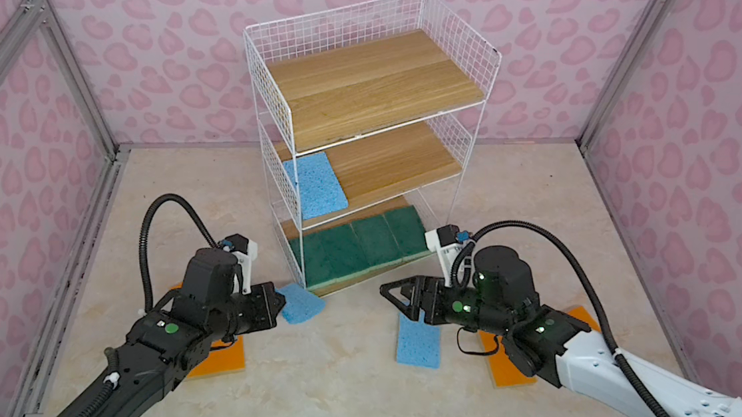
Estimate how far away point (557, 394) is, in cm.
85.5
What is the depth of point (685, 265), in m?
0.957
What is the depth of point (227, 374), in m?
0.873
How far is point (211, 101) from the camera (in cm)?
116.6
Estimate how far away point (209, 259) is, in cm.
64.4
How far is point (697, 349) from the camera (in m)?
0.928
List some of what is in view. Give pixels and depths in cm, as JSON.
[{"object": "blue sponge", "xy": [320, 189], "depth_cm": 80.4}, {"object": "white wire wooden shelf rack", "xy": [361, 108], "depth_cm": 70.0}]
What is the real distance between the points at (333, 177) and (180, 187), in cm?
48.6
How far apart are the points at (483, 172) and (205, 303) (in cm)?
79.5
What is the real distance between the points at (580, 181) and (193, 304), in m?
0.956
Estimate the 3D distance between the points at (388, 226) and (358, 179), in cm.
25.1
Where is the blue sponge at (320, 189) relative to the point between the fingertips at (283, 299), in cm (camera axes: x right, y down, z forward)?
6.1, -18.1, -1.8
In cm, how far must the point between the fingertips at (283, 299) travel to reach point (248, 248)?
11.7
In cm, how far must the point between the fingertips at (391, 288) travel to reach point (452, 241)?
13.4
